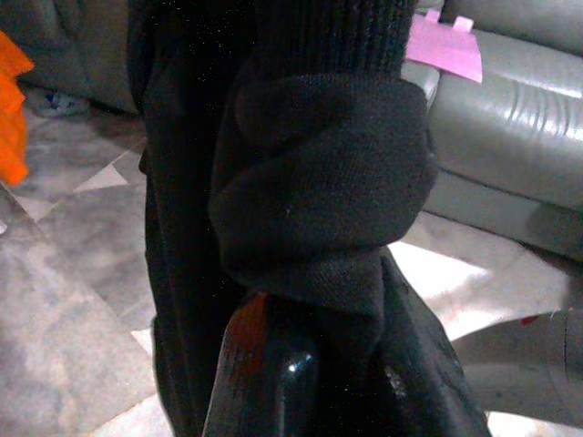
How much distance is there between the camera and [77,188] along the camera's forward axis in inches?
39.94

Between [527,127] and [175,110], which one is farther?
[527,127]

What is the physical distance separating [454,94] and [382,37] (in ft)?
2.92

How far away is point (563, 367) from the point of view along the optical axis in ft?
1.04

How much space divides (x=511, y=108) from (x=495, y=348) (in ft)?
2.18

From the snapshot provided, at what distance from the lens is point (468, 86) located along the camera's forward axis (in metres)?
0.84

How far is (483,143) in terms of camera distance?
86.0 cm

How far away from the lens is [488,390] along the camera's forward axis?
1.265 ft

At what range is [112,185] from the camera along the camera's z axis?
103.9 cm

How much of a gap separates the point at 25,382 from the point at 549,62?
1421mm

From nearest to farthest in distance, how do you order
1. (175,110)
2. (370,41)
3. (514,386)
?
(370,41), (175,110), (514,386)

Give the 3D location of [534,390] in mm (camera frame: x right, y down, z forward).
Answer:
(226, 160, 346)

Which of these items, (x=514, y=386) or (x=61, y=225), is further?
(x=61, y=225)

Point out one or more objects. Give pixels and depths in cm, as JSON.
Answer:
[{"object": "cloth", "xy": [310, 199], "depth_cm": 5.5}]

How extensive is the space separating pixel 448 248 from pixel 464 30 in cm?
63.8

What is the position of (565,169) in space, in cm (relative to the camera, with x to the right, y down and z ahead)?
(63.6, -11.8, 85.9)

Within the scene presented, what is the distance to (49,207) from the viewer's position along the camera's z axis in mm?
967

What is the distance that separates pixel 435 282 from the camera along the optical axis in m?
1.01
